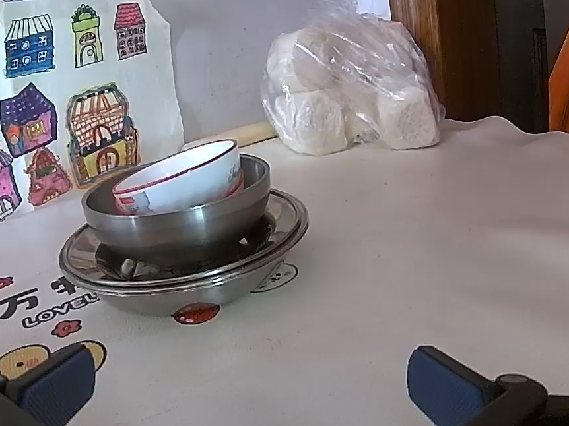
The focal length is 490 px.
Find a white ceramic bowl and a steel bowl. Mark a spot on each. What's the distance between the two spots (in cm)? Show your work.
White ceramic bowl: at (179, 182), depth ≈ 28.4 cm
Steel bowl: at (179, 219), depth ≈ 28.0 cm
Gap across the image ≈ 2.1 cm
Depth gap = 28.4 − 28.0 = 0.4 cm
Straight-line distance = √(gap across the image² + depth gap²) = √(2.1² + 0.4²) = 2.1 cm
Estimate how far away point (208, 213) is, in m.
0.283
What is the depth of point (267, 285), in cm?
30.0
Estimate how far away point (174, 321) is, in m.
0.277
